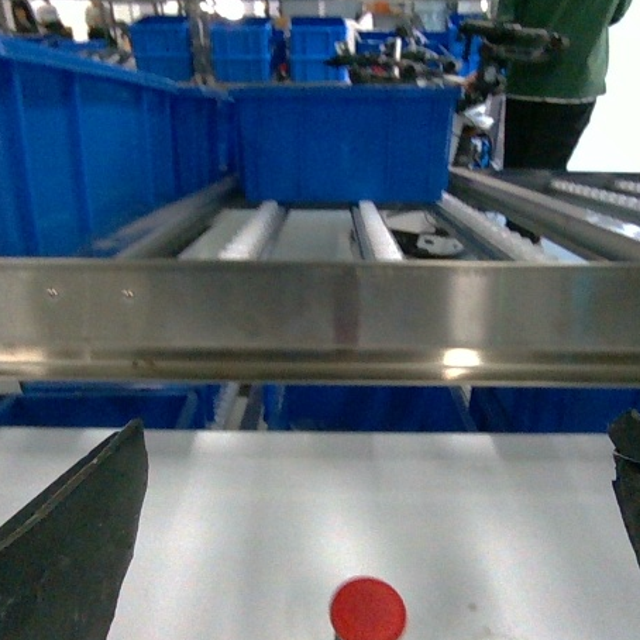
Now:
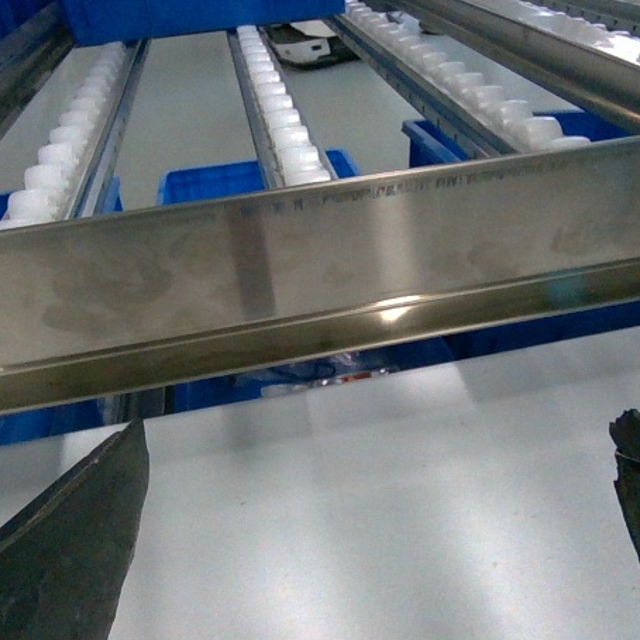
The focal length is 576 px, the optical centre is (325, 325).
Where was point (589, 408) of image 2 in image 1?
[594, 478]
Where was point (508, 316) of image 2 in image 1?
[524, 378]
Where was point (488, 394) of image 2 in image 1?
[513, 456]
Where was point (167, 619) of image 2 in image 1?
[251, 546]
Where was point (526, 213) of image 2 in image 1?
[535, 301]
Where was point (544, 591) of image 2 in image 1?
[534, 581]
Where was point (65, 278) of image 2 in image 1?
[248, 293]
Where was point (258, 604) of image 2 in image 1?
[317, 549]
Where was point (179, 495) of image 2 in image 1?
[271, 478]
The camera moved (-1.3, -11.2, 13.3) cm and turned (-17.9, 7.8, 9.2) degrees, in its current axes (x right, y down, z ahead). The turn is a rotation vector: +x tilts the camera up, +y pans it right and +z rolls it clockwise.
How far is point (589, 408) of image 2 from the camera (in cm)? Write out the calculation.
Match in image 1: (594, 478)
Lens distortion: small
Without the rotation = (594, 478) rotated by (17.9, -7.8, -9.2) degrees = (504, 257)
Parallax in y = 257 - 408 = -151 px
Pixels from centre = 257 - 325 = -68 px
Depth = (focal length * move down - pixels from centre * move ahead) / parallax = (576 * (-11.2) - (-68) * 13.3) / (-151) = (-6451.2 - (-904.4)) / (-151) = -5546.8 / (-151) = 36.7 cm
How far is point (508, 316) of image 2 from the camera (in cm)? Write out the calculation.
Match in image 1: (524, 378)
Lens distortion: small
Without the rotation = (524, 378) rotated by (17.9, -7.8, -9.2) degrees = (435, 171)
Parallax in y = 171 - 316 = -145 px
Pixels from centre = 171 - 325 = -154 px
Depth = (focal length * move down - pixels from centre * move ahead) / parallax = (576 * (-11.2) - (-154) * 13.3) / (-145) = (-6451.2 - (-2048.2)) / (-145) = -4403 / (-145) = 30.4 cm
